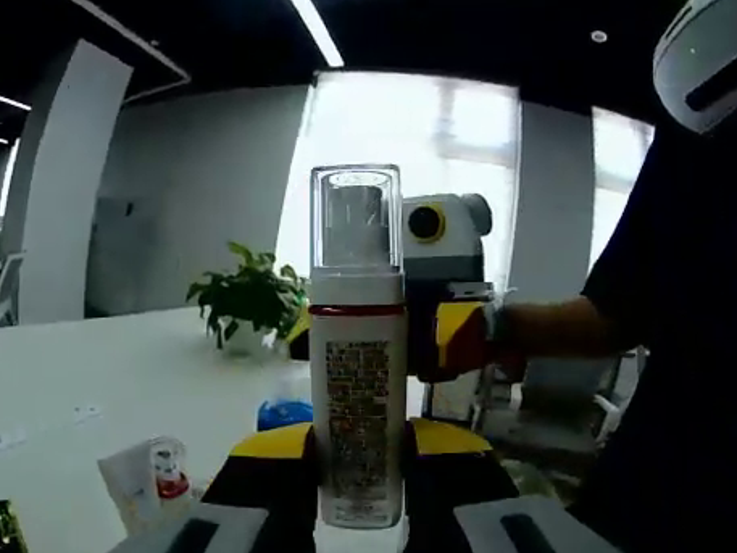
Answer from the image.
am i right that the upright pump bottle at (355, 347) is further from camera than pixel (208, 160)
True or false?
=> false
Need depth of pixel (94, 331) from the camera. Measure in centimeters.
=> about 85.8 cm
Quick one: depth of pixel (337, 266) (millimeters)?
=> about 92 mm
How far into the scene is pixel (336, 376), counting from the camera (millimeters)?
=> about 93 mm
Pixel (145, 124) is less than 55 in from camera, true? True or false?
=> false
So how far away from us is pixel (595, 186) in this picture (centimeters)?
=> about 223.4 cm
